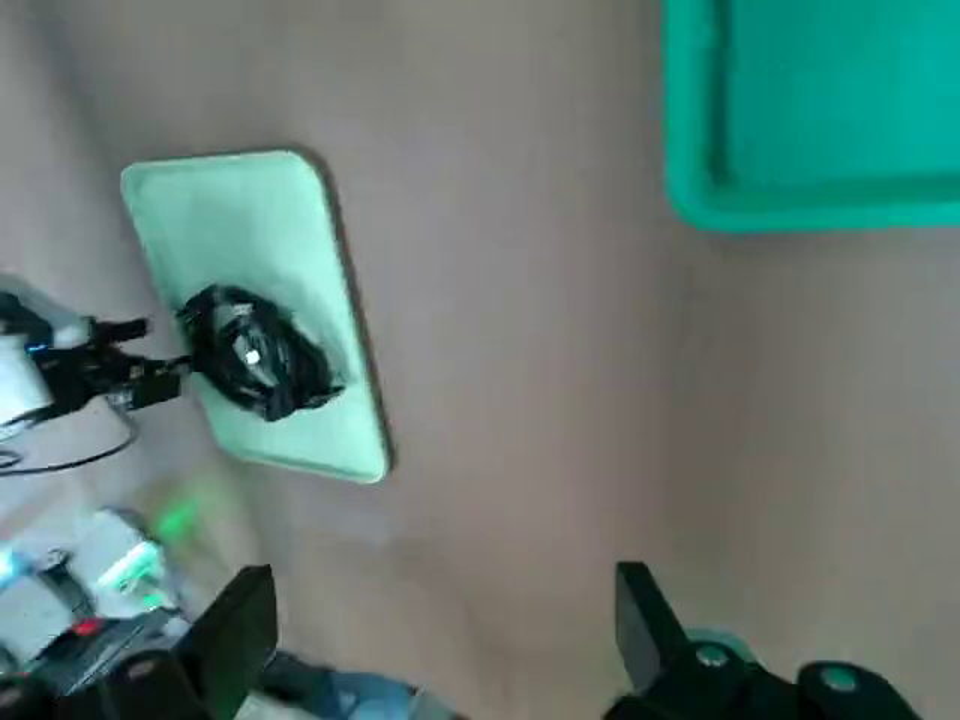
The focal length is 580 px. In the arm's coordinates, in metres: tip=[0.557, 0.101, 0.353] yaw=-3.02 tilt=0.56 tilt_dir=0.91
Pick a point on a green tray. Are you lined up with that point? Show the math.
Green tray: at (815, 108)
Where the gripper would land: (658, 229)
Offset right in the picture ≈ 0.085 m
Offset up in the picture ≈ 0.087 m
Picture right, in the arm's axes = (cos(yaw), sin(yaw)) = (cos(-3.02), sin(-3.02)) = (-0.993, -0.121)
Picture up, in the arm's axes = (-sin(yaw), cos(yaw)) = (0.121, -0.993)
Move = offset right * picture right + offset up * picture up = 0.085 * (-0.993, -0.121) + 0.087 * (0.121, -0.993) = (-0.074, -0.097) m
Target = tip + move = (0.557, 0.101) + (-0.074, -0.097) = (0.483, 0.004) m
Distance to move = sqrt((-0.074)^2 + (-0.097)^2) = 0.122 m
Lined up (within 0.02 m)? 0.122 >= 0.02, so no
